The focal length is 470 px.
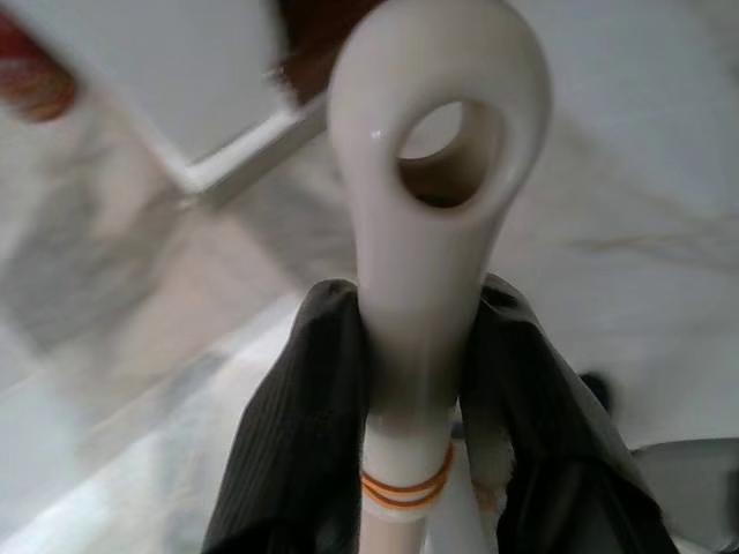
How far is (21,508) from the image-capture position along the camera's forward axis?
619mm

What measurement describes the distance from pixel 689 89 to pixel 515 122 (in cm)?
99.8

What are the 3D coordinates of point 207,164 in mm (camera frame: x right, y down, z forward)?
(-205, -137, 584)

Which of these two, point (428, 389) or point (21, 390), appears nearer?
point (428, 389)

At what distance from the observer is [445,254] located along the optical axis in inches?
2.61

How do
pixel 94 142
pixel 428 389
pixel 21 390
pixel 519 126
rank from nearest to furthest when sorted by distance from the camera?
pixel 519 126 → pixel 428 389 → pixel 21 390 → pixel 94 142

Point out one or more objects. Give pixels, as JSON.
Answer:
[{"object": "white handle", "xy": [430, 174]}]

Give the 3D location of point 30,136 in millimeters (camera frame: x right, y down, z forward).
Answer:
(-572, -231, 785)

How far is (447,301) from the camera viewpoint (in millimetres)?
72

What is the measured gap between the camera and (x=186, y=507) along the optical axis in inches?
24.95

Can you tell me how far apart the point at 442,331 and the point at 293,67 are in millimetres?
500

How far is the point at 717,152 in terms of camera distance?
2.757 ft

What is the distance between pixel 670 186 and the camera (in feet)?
2.748

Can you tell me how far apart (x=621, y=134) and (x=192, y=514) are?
91.5 cm

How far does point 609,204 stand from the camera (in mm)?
830

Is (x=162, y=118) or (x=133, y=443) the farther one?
(x=133, y=443)

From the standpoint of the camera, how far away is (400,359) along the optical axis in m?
0.080

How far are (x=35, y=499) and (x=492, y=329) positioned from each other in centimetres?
77.2
